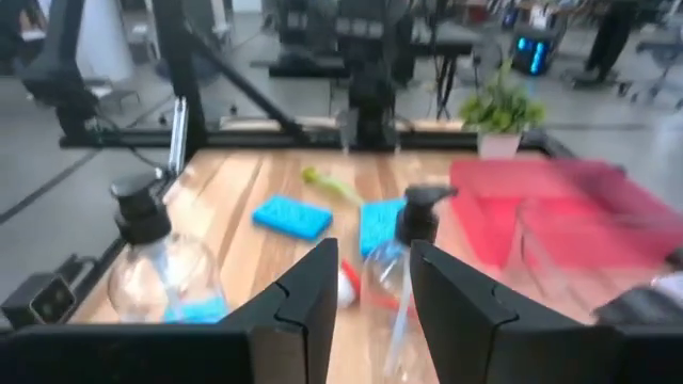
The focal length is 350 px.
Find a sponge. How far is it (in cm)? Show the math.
Location: (290, 217)
Endpoints: (258, 207), (326, 228)
Size in the image = √((326 - 258)² + (228 - 207)²) = 71 px
Physical size ≈ 10.8 cm
Depth = focal length × physical size / size in the image = 350 × 10.8 / 71 = 53.2 cm
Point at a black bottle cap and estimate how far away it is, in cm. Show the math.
Location: (143, 222)
Endpoints: (130, 176), (148, 243)
Size in the image = √((148 - 130)² + (243 - 176)²) = 69 px
Physical size ≈ 4.2 cm
Depth = focal length × physical size / size in the image = 350 × 4.2 / 69 = 21.3 cm
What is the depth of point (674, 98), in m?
4.221
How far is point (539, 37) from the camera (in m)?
4.227
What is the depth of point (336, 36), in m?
0.449
